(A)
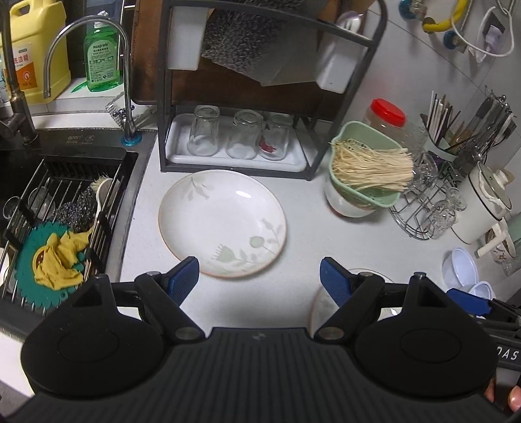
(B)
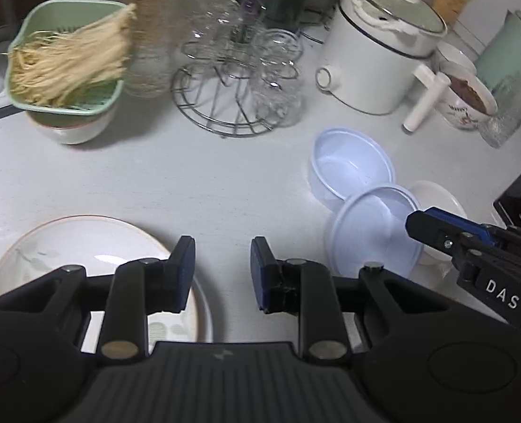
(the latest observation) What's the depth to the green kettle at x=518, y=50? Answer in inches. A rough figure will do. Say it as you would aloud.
twenty-two inches
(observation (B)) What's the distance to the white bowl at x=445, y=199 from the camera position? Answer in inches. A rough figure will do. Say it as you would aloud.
seventeen inches
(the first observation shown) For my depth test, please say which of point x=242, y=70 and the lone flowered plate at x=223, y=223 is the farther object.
the lone flowered plate at x=223, y=223
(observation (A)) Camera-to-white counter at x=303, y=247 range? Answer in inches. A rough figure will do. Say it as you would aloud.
fifteen inches
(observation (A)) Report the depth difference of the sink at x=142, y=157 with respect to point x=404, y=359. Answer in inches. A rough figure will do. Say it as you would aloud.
fifteen inches
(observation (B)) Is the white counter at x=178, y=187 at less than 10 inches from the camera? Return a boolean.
false
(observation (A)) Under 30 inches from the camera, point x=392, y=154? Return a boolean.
true
